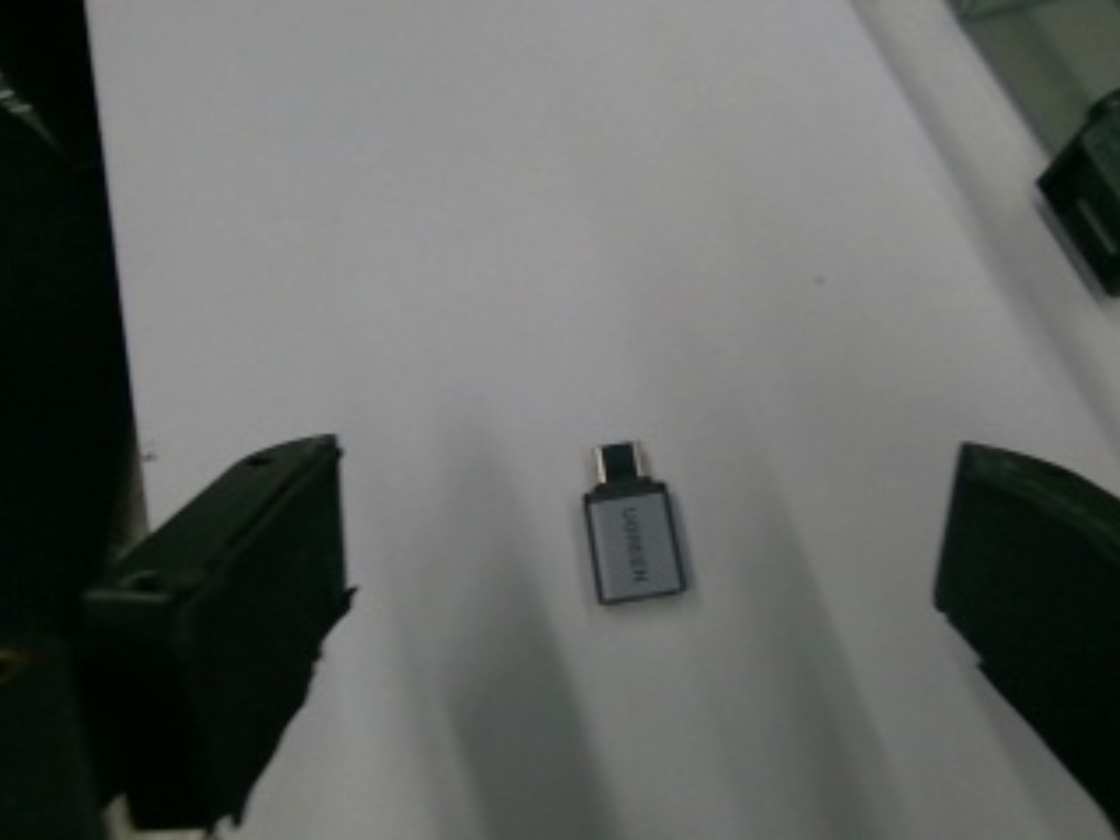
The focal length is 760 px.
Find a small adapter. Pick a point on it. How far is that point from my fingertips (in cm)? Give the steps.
Where the fingertips would meet: at (626, 464), depth: about 11.2 cm
Small adapter: at (631, 523), depth: about 12.4 cm
Forward = object depth - fingertip depth = 12.4 - 11.2 = 1.2 cm
Right of the fingertips: about 0.2 cm
Down from the fingertips: about 1.0 cm
Total distance = sqrt(forward^2 + right^2 + down^2) = sqrt(1.2^2 + 0.2^2 + 1.0^2) = 1.6 cm
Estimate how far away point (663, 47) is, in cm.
16.8
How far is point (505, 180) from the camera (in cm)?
15.8
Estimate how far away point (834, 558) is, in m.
0.13
